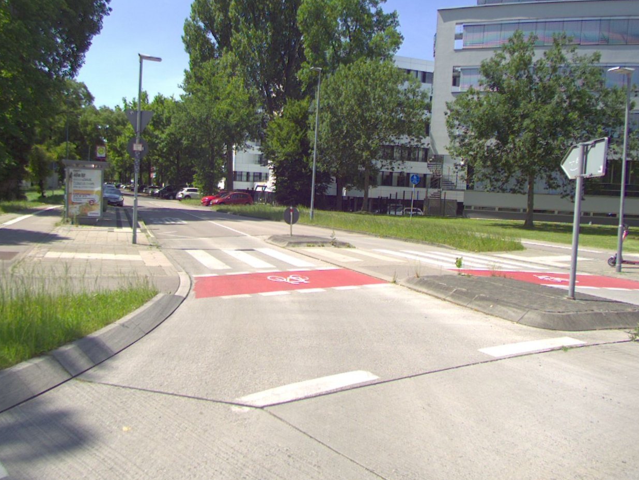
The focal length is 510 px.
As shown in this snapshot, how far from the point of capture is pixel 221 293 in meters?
7.98

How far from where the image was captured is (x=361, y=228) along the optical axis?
25255 millimetres

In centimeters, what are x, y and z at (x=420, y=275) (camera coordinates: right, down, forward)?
(180, 61, 959)

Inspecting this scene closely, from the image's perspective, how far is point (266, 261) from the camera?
39.0 feet

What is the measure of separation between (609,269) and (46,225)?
17.2 metres

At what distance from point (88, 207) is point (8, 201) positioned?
458 inches

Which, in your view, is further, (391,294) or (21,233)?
(21,233)

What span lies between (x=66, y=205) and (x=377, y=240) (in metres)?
11.8

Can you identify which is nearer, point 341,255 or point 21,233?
point 341,255

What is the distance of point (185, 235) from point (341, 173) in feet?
119

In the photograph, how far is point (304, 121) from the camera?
170 ft

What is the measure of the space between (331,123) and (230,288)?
32.8m

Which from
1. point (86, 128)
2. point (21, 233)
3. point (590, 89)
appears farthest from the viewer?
point (86, 128)

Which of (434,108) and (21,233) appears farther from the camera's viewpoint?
(434,108)

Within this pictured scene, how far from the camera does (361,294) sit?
8394 mm

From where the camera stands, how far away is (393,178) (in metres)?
74.4

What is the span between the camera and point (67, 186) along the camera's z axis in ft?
59.5

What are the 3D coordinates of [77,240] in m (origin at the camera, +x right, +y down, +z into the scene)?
(-6.64, 0.04, 13.47)

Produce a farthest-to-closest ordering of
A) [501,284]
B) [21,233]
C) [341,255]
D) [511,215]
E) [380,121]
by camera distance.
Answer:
1. [380,121]
2. [511,215]
3. [21,233]
4. [341,255]
5. [501,284]

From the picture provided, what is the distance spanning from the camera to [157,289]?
7669 mm

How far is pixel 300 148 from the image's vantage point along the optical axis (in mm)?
49969

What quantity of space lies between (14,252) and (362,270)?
7612mm

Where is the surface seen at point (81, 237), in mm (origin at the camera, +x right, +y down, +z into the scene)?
(-6865, -45, 14219)
